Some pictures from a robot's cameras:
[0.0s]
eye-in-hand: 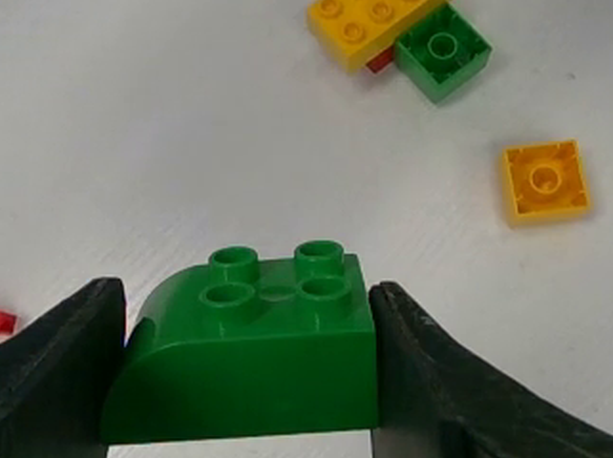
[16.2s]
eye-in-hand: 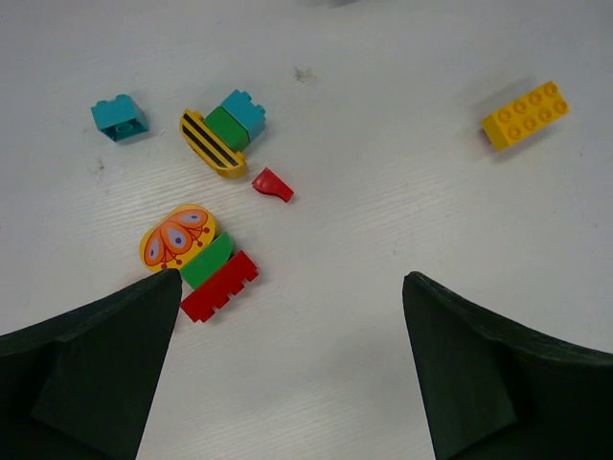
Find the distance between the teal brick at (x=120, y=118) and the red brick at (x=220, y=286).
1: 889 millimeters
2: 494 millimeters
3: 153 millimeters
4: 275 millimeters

3

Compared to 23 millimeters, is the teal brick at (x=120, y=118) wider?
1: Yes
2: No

1

